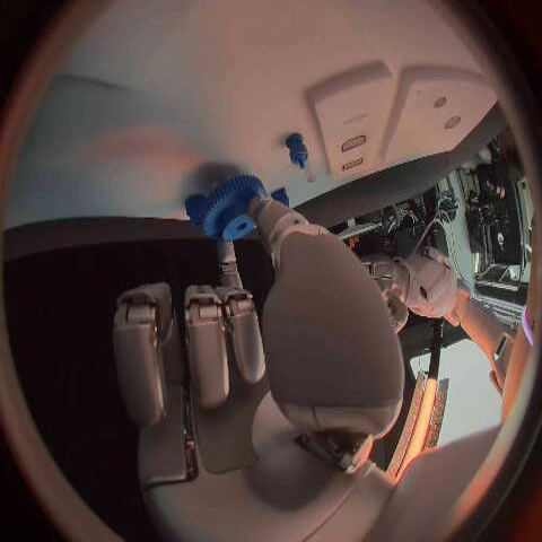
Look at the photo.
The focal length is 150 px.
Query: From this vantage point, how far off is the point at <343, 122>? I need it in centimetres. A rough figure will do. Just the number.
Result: 8
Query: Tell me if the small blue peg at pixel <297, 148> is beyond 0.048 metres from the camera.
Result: Yes
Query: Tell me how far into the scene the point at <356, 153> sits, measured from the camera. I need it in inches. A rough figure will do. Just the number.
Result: 5
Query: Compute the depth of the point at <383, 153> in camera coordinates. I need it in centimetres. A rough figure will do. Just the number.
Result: 12
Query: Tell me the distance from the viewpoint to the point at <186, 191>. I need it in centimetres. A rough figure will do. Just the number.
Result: 12
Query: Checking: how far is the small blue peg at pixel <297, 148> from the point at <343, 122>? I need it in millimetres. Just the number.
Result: 38
